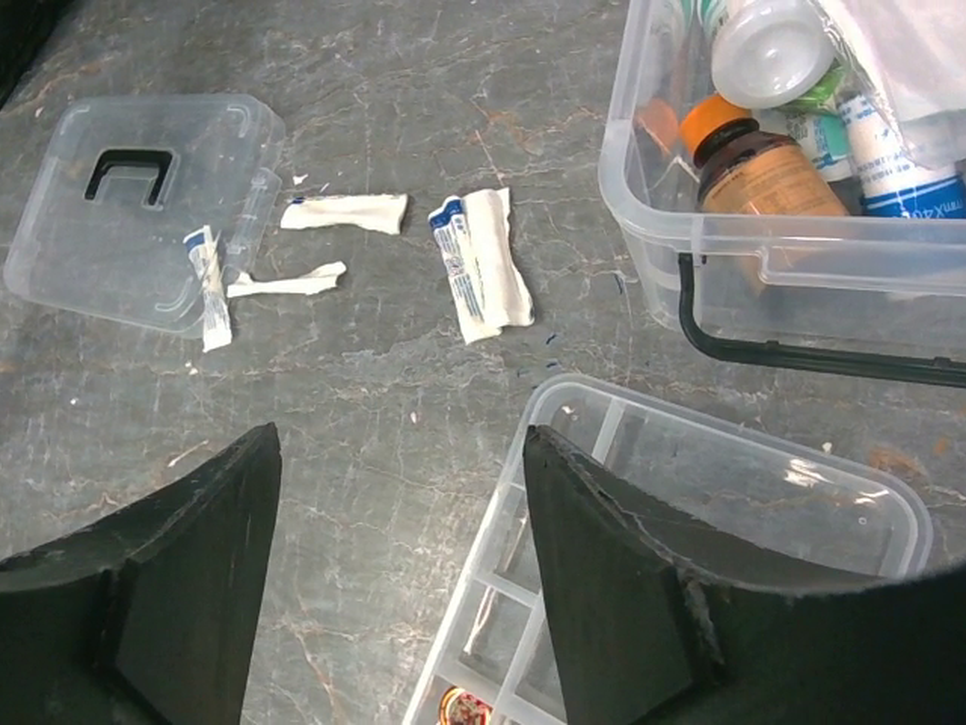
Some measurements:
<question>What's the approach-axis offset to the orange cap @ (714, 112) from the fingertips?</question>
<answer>18.7 centimetres forward.</answer>
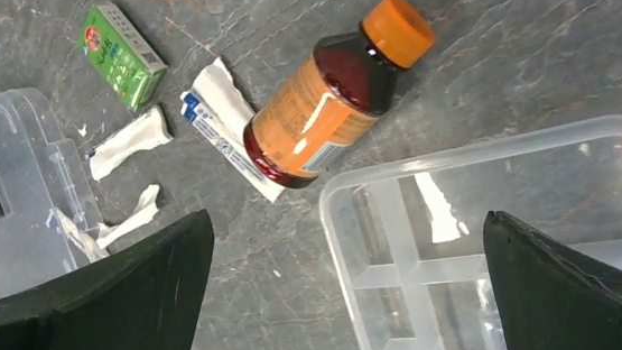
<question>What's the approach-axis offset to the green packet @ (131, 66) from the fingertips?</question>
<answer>14.6 centimetres forward.</answer>
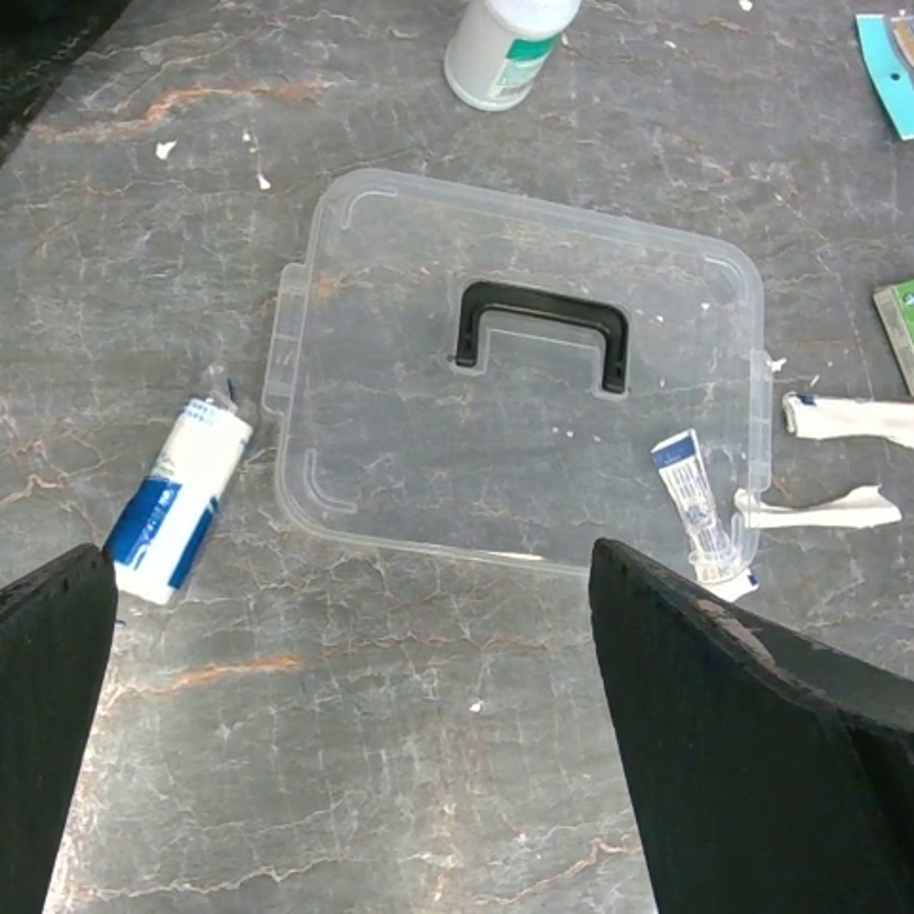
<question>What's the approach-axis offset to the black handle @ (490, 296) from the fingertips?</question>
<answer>20.7 centimetres forward.</answer>
